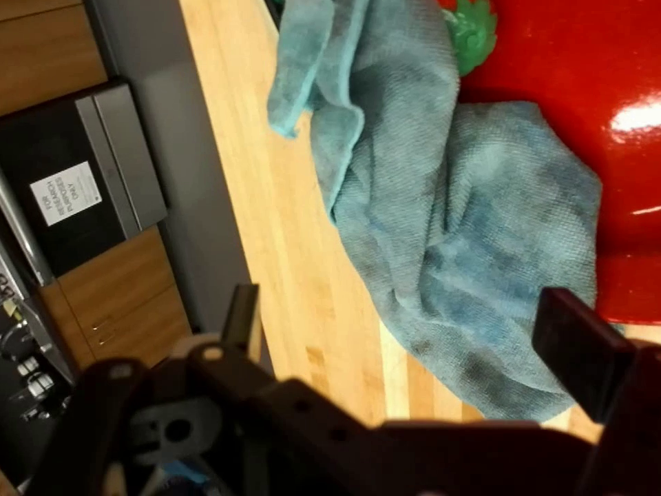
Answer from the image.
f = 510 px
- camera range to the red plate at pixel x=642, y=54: 9 inches
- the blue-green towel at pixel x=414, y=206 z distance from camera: 11 inches
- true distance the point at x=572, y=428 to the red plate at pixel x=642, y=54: 10 inches
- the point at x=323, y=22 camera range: 9 inches
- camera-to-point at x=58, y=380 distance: 122 inches
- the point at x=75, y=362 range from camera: 105 inches
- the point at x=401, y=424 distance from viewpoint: 4 inches
